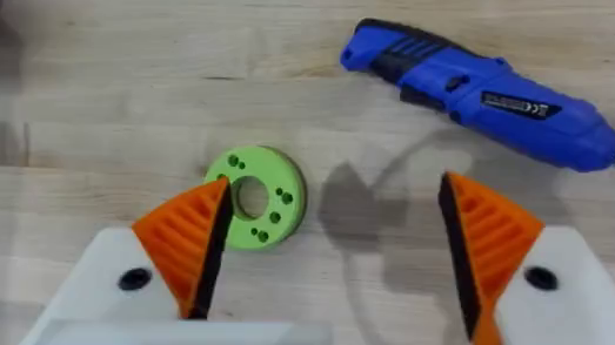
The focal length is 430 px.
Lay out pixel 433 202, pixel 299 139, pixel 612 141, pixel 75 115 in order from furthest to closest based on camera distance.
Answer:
pixel 75 115 > pixel 299 139 > pixel 433 202 > pixel 612 141

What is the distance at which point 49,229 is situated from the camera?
44.4 centimetres

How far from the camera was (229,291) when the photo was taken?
0.389 m

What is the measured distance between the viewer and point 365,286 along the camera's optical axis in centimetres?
35.6

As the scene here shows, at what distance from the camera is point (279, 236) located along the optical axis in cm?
35.6

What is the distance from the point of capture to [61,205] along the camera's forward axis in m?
0.440

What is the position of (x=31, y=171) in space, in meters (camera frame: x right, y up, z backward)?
(-0.282, 0.001, -0.452)

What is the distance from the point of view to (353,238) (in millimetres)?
359

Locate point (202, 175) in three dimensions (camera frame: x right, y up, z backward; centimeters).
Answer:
(-9.5, -0.3, -39.8)

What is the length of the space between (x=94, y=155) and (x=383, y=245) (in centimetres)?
29.3

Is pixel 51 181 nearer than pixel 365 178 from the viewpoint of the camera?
No

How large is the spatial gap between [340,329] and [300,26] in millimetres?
262

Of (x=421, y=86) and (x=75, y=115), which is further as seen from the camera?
(x=75, y=115)

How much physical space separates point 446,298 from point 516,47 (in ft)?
0.672

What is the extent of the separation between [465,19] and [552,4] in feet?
0.210

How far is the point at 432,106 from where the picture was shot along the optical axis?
1.034 feet

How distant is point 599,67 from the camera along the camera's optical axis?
0.310 m

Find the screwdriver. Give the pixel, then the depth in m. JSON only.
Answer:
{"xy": [479, 94], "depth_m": 0.286}

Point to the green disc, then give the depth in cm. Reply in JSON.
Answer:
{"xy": [256, 198], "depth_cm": 38.1}
